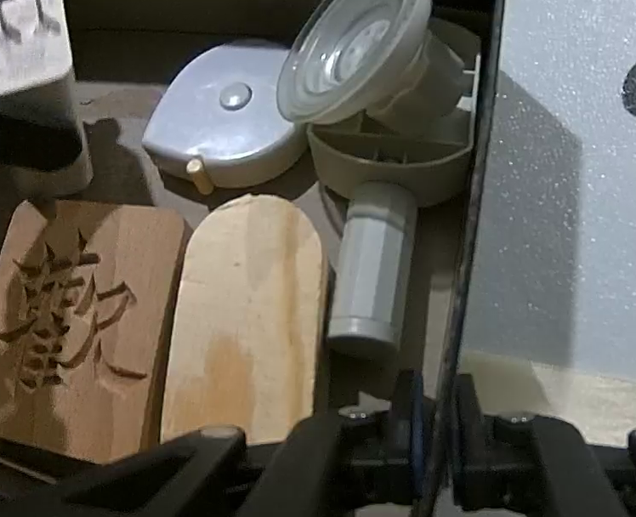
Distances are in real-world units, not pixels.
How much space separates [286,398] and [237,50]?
0.121m

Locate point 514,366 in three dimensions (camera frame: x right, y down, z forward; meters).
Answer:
(0.056, 0.031, 0.174)

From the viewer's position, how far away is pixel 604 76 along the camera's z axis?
0.681ft

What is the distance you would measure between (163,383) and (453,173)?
99 mm

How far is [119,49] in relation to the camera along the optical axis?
0.793ft

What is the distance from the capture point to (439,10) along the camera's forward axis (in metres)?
0.193

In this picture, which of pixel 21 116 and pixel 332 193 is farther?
pixel 332 193

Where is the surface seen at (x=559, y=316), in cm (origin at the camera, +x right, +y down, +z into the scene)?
(7.1, 1.8, 17.7)

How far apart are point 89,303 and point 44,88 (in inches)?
2.45

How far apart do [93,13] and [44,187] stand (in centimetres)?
8.9

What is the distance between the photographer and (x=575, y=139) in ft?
0.653

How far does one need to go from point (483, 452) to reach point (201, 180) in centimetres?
13.5

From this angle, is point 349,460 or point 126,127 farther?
point 126,127

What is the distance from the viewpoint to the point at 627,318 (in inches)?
6.79

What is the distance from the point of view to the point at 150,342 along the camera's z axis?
0.168 metres

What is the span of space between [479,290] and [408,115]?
0.056 meters

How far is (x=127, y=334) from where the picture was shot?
0.559 ft

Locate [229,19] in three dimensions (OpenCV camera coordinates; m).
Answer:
(-0.036, -0.088, 0.226)

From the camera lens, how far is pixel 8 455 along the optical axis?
0.177 metres

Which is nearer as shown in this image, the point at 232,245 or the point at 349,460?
the point at 349,460

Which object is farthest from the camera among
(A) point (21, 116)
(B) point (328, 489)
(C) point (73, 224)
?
(C) point (73, 224)

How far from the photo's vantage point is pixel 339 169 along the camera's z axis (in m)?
0.180

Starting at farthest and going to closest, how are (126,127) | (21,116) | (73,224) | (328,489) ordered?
(126,127) → (73,224) → (21,116) → (328,489)
